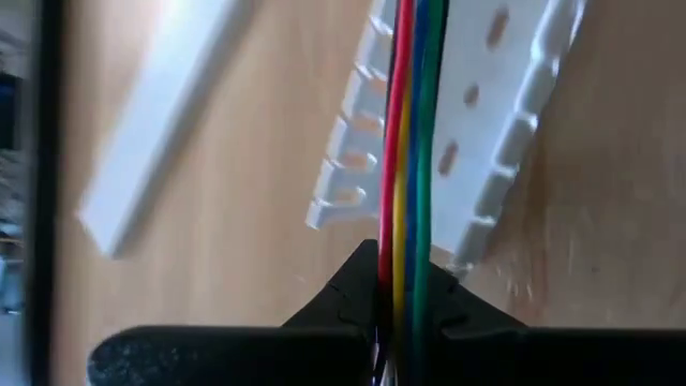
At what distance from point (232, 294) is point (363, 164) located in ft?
0.356

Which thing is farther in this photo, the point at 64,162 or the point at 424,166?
the point at 64,162

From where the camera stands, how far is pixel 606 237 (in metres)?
0.111

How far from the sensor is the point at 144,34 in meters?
0.222

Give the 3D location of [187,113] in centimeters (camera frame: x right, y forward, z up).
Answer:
(-9.4, 20.5, 4.9)

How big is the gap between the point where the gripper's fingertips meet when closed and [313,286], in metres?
0.068

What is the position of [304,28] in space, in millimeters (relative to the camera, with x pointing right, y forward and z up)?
(-19, 163, 79)

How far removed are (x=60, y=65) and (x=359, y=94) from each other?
27.6 centimetres

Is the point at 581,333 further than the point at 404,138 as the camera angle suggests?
No

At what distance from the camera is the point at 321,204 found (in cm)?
16.3

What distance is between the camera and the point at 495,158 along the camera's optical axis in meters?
0.126

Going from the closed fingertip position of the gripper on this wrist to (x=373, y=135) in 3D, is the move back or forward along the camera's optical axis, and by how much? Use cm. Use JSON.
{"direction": "forward", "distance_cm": 3.9}

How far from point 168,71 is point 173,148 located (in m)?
0.045

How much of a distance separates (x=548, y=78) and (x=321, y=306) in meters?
0.108

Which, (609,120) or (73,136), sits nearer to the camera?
(609,120)

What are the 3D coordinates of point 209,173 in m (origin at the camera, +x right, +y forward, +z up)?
(-0.078, 0.199, 0.013)

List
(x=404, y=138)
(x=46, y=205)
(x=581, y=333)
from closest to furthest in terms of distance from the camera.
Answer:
(x=581, y=333) → (x=404, y=138) → (x=46, y=205)

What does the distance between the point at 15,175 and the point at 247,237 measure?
9.71 inches

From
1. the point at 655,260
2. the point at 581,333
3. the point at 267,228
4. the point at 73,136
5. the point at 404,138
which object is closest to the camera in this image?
the point at 581,333

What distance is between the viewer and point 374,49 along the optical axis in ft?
0.480

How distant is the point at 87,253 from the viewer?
270mm

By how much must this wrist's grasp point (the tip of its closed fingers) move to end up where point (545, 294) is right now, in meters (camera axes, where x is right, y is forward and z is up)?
(0.060, 0.011, -0.015)

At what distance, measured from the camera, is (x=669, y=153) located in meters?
0.103

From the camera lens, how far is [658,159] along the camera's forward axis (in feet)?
0.341

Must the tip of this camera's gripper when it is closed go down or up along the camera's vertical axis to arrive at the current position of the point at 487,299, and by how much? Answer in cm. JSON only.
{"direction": "down", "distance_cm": 2.0}

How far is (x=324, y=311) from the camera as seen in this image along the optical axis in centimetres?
6.2

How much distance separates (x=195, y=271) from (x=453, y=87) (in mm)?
175
